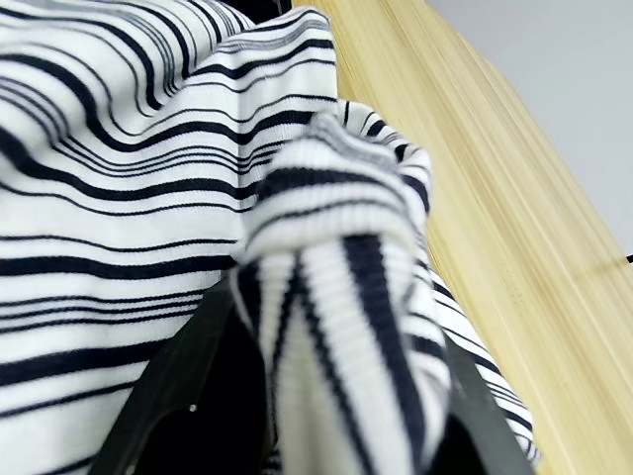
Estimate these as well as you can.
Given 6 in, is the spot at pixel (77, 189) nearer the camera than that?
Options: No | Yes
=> Yes
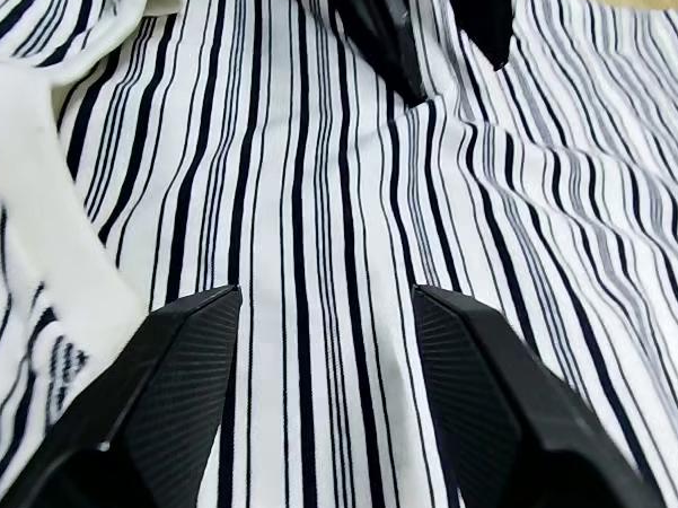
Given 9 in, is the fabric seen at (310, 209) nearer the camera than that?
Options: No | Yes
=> Yes
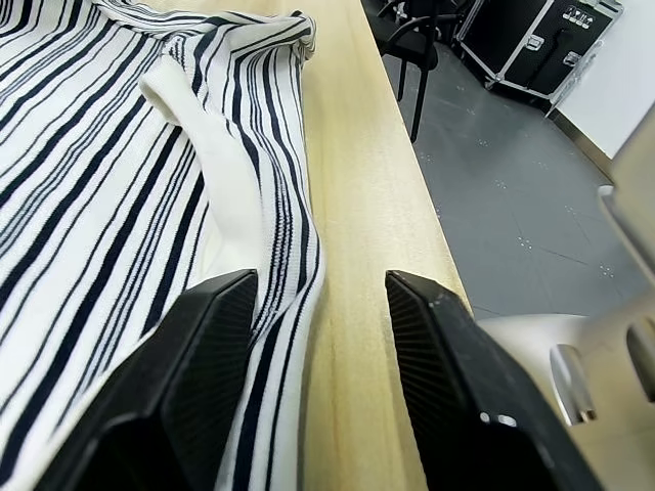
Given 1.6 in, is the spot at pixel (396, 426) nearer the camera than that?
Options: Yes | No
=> No
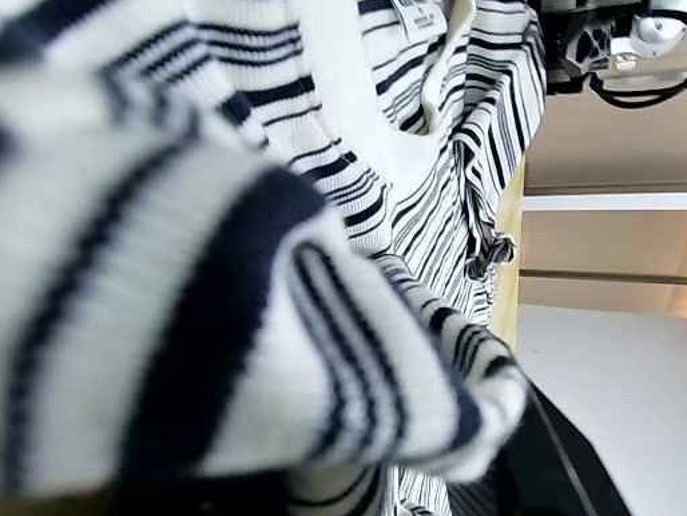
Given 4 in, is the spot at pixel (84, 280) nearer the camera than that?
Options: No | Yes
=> Yes
